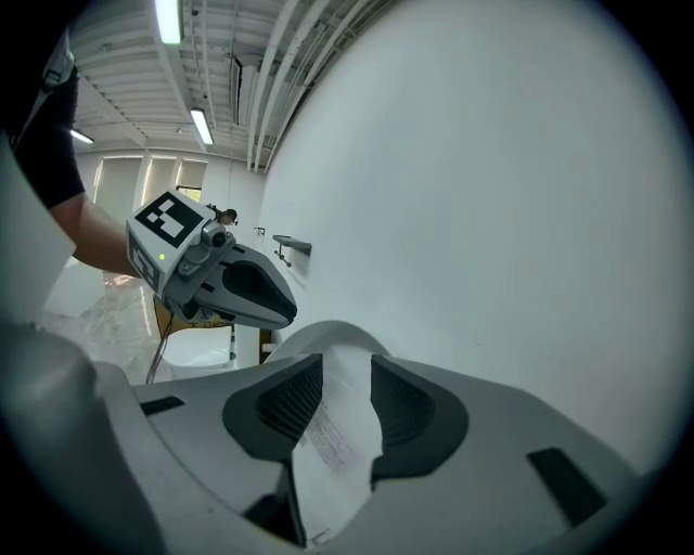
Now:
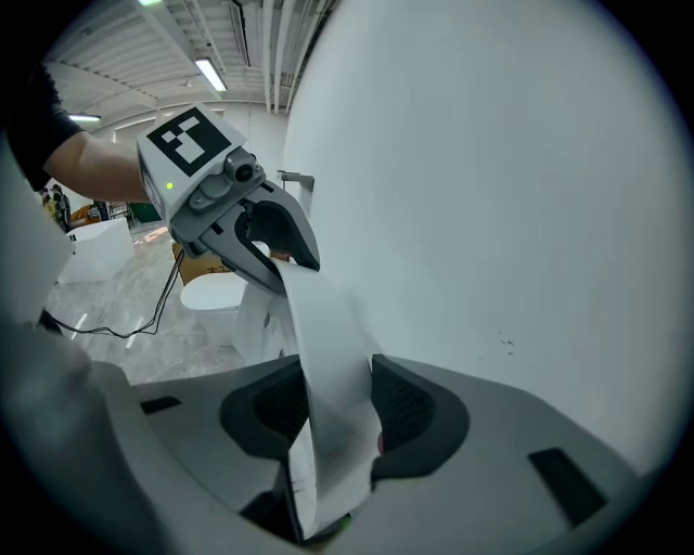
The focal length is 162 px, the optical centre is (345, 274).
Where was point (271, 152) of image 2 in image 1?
[250, 208]
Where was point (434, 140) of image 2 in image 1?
[420, 236]
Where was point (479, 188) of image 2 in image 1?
[450, 268]
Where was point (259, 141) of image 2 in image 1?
[239, 197]
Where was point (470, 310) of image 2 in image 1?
[455, 336]
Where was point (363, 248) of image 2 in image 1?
[370, 307]
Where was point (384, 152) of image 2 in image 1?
[383, 237]
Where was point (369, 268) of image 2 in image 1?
[376, 321]
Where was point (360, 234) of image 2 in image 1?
[365, 296]
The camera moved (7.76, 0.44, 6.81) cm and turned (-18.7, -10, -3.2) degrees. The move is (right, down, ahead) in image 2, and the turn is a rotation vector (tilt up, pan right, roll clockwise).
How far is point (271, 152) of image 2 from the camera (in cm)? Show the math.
Match in image 1: (250, 208)
Lens distortion: too large to triangulate
Depth by eye ≈ 325.3 cm
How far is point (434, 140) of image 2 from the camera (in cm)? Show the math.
Match in image 1: (420, 236)
Lens distortion: too large to triangulate
Depth by eye ≈ 11.6 cm
